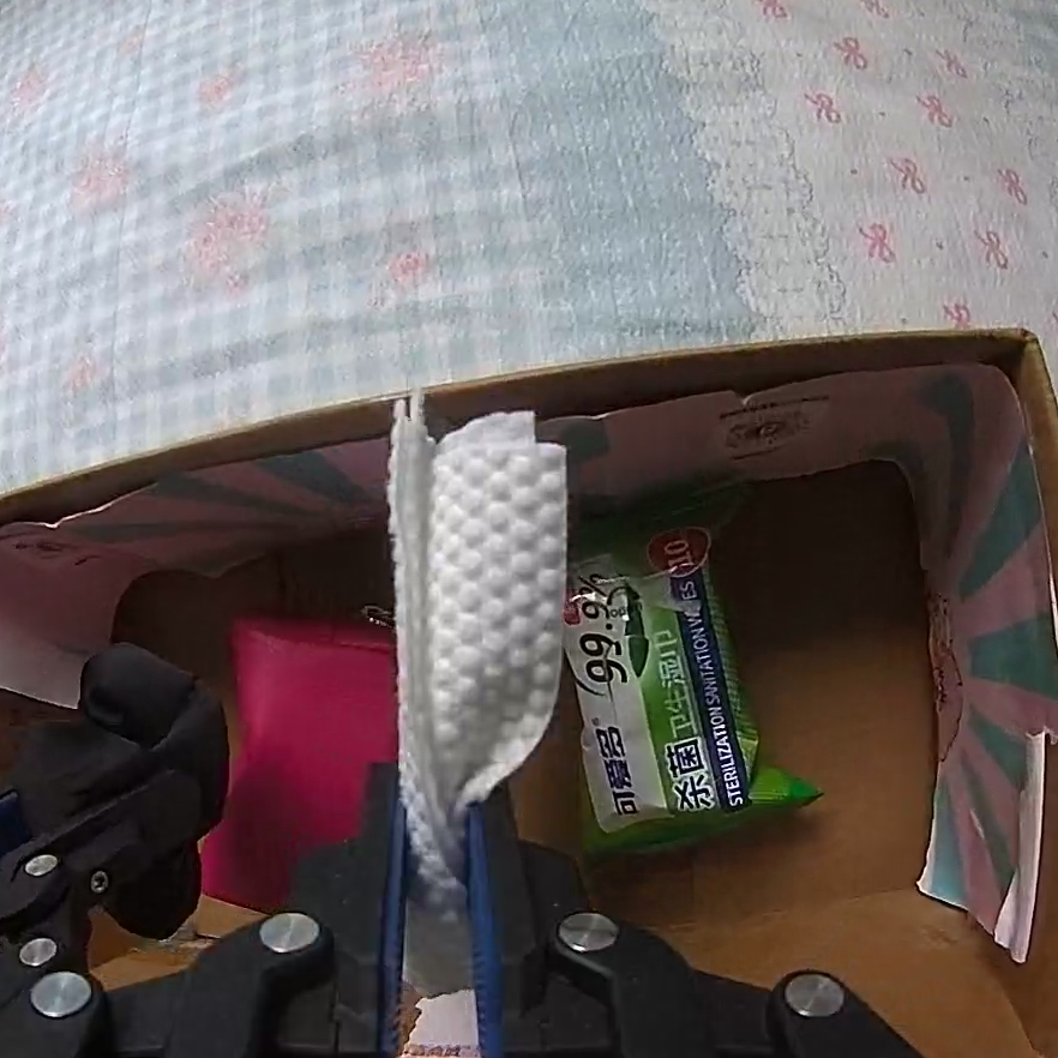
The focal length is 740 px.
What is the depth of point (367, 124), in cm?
25.8
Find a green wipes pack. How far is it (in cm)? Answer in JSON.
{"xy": [669, 744], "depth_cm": 18.6}
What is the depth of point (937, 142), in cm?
18.3
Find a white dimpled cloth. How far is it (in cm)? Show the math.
Location: (476, 505)
Opposite edges: (398, 696), (555, 692)
Size in the image = sqrt((555 - 398)^2 + (696 - 692)^2) = 157 px
True size ≈ 2.4 cm
Distance = focal length * true size / size in the image = 740 * 2.4 / 157 = 11.3 cm
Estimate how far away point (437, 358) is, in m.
0.249
